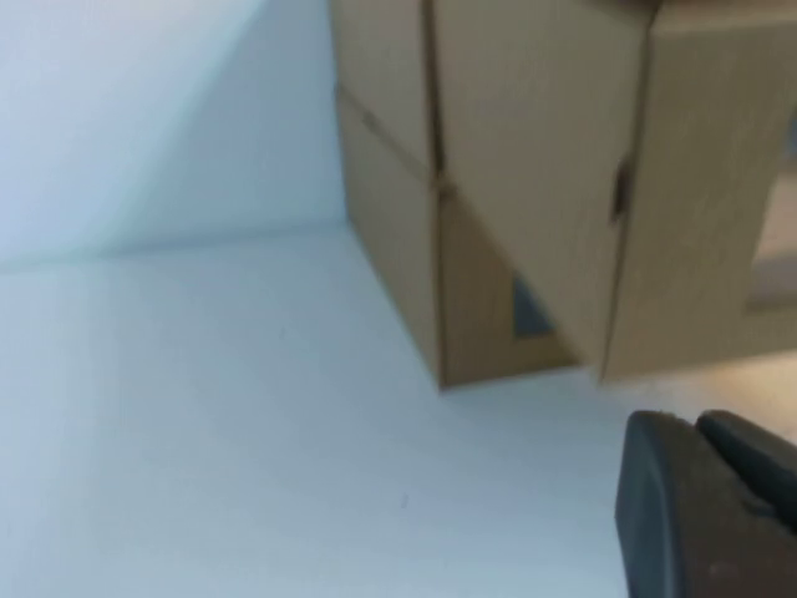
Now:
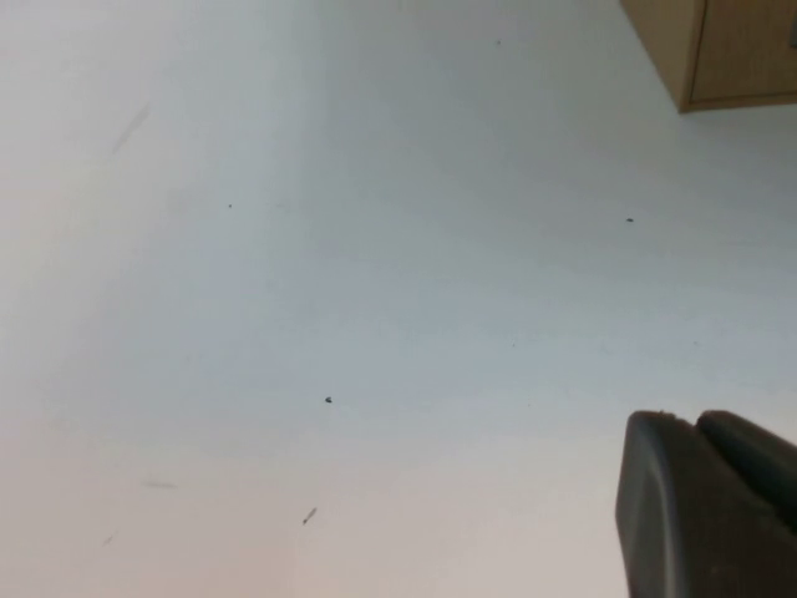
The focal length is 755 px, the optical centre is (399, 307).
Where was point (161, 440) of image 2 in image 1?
out of view
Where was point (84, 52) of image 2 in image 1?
out of view
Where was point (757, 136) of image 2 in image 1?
[502, 411]
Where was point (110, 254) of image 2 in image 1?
out of view
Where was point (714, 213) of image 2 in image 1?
[473, 490]
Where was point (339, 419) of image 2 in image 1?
out of view
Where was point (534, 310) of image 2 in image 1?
out of view
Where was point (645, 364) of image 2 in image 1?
out of view
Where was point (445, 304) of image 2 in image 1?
out of view
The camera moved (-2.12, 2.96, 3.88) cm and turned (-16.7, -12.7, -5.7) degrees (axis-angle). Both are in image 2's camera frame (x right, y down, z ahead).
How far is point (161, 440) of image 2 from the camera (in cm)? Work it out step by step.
In image 1: out of view, so can't triangulate
Depth ≈ 29.0 cm
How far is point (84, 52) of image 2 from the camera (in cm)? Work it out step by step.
In image 1: out of view, so can't triangulate
Depth ≈ 56.3 cm
